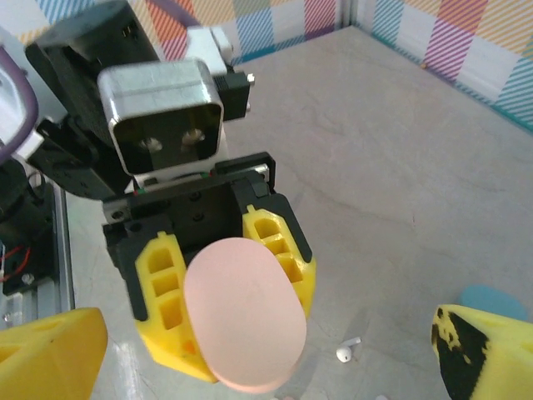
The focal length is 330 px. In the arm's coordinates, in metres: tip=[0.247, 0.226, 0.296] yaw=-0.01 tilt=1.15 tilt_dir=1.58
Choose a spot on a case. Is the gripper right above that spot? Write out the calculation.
Case: at (246, 312)
Spot straight below the gripper: (272, 350)
Gap right in the picture ~ -0.009 m
Gap up in the picture ~ 0.013 m
Picture right, in the arm's axes = (cos(yaw), sin(yaw)) = (cos(-0.01), sin(-0.01)) = (1.000, -0.010)
Picture up, in the arm's axes = (-sin(yaw), cos(yaw)) = (0.010, 1.000)
Move = gap right * picture right + gap up * picture up = -0.009 * (1.000, -0.010) + 0.013 * (0.010, 1.000) = (-0.009, 0.013) m
Goal = tip + move = (0.247, 0.226) + (-0.009, 0.013) = (0.238, 0.239) m
Distance to move = sqrt((-0.009)**2 + 0.013**2) = 0.016 m
Lined up (within 0.02 m)? 0.016 < 0.02, so yes
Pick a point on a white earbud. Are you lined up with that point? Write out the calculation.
White earbud: at (346, 352)
Spot straight below the gripper: (272, 350)
Gap right in the picture ~ 0.064 m
Gap up in the picture ~ 0.061 m
Picture right, in the arm's axes = (cos(yaw), sin(yaw)) = (cos(-0.01), sin(-0.01)) = (1.000, -0.010)
Picture up, in the arm's axes = (-sin(yaw), cos(yaw)) = (0.010, 1.000)
Move = gap right * picture right + gap up * picture up = 0.064 * (1.000, -0.010) + 0.061 * (0.010, 1.000) = (0.065, 0.060) m
Goal = tip + move = (0.247, 0.226) + (0.065, 0.060) = (0.312, 0.286) m
Distance to move = sqrt(0.065**2 + 0.060**2) = 0.088 m
Lined up (within 0.02 m)? 0.088 >= 0.02, so no
